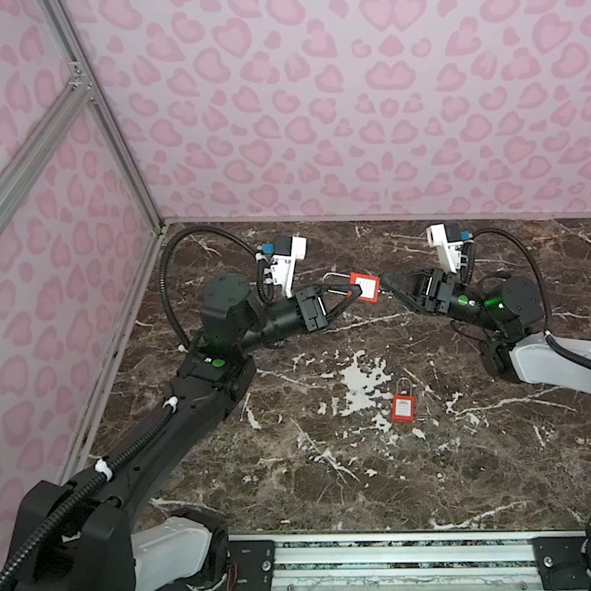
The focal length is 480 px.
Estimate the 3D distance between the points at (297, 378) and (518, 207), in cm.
71.6
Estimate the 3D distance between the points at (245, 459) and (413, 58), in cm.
81.5
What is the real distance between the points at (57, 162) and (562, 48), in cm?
98.3
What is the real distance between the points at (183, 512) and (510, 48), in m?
0.969
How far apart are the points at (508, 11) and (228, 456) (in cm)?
95.2
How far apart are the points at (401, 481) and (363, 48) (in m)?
0.802
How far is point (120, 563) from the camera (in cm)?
41.9
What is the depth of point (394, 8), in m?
0.889
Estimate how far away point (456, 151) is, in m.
1.120
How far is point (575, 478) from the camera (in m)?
0.833
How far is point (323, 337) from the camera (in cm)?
101.7
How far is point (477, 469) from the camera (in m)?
0.844
